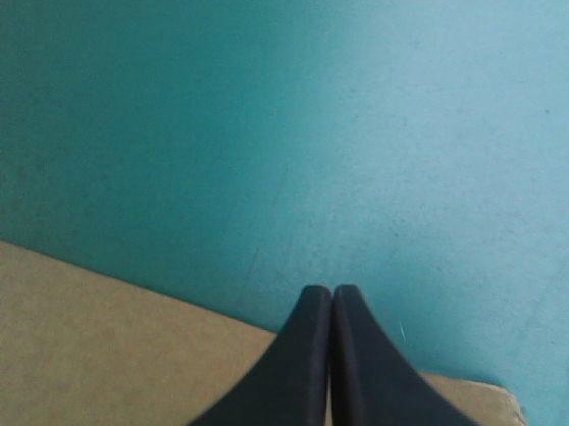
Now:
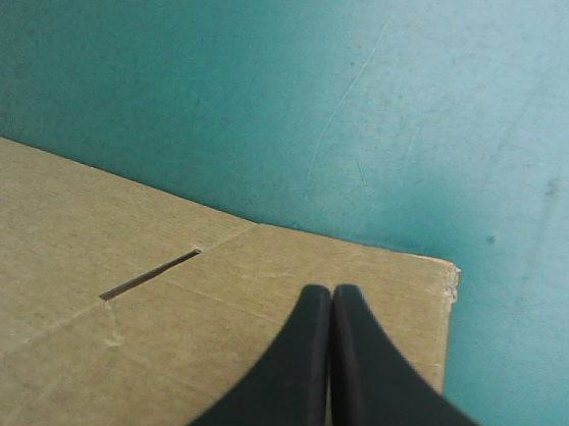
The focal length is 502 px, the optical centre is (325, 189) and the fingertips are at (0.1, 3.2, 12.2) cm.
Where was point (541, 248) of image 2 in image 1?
[566, 419]
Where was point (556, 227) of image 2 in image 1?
out of view
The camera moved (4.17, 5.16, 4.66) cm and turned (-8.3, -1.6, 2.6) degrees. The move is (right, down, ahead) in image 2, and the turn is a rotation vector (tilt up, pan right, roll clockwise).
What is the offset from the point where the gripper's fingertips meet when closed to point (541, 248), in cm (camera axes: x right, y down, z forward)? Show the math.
In image 1: (566, 419)
Lens distortion: small
With the camera's turn undone = (566, 419) rotated by (8.3, 1.6, -2.6) degrees = (579, 328)
Disparity in y = 328 - 248 = 80 px
Pixels from centre = 328 - 189 = 139 px
Depth = (focal length * move down - pixels from centre * move ahead) / disparity = (502 * 5.16 - 139 * 4.66) / 80 = (2590.32 - 647.74) / 80 = 1942.58 / 80 = 24.3 cm
Right of the camera = (x - centre x) * depth / focal length = (541 - 325) * 24.3 / 502 = 10.5 cm
Down from the camera = (y - centre y) * depth / focal length = (248 - 189) * 24.3 / 502 = 2.9 cm
Offset = (right, down, depth) - fingertips = (10.5, 2.9, 24.3) - (0.1, 3.2, 12.2) = (10.4, -0.3, 12.1) cm
Between the fingers? no
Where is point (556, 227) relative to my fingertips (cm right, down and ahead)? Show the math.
In image 1: out of view, so can't triangulate
Estimated depth ≈ 24.9 cm
Right of the camera ≈ 11.3 cm
Down from the camera ≈ 1.9 cm
Offset = (right, down, depth) - fingertips = (11.3, 1.9, 24.9) - (0.1, 3.2, 12.2) = (11.2, -1.3, 12.7) cm
Between the fingers? no
